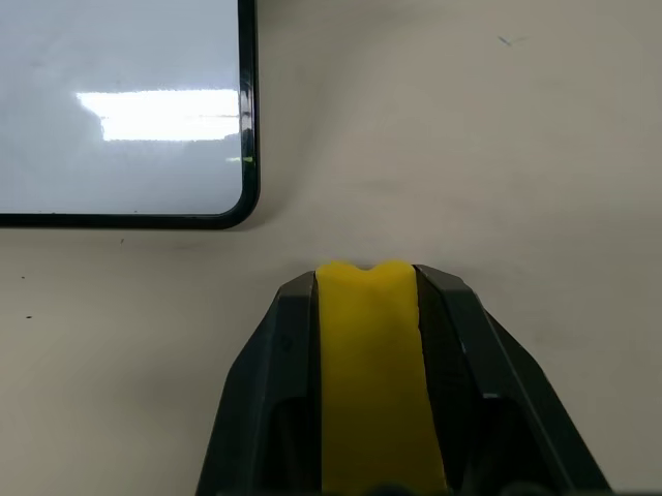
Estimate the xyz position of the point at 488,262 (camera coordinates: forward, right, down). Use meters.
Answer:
(0.111, 0.045, 0.004)

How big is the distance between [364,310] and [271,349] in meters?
0.03

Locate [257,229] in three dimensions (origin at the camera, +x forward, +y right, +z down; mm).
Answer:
(108, -18, -5)

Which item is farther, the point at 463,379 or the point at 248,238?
the point at 248,238

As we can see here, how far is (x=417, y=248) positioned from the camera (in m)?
0.11

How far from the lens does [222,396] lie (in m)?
0.06

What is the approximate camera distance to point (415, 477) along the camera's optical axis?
7.6 cm

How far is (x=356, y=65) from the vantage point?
0.11m

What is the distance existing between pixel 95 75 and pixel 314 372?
8.9 centimetres

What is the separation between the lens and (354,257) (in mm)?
110

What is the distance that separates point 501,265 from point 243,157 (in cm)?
7.4

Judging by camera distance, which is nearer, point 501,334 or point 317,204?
point 501,334

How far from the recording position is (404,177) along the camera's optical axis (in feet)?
0.37

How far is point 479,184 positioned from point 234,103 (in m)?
0.07

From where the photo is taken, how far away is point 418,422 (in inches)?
3.21

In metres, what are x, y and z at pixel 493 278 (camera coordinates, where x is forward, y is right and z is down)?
(0.111, 0.046, 0.008)

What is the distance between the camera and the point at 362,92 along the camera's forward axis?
0.11 meters

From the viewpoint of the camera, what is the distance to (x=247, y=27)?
97 mm

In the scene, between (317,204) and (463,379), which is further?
(317,204)

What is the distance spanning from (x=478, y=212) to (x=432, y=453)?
6.4 centimetres
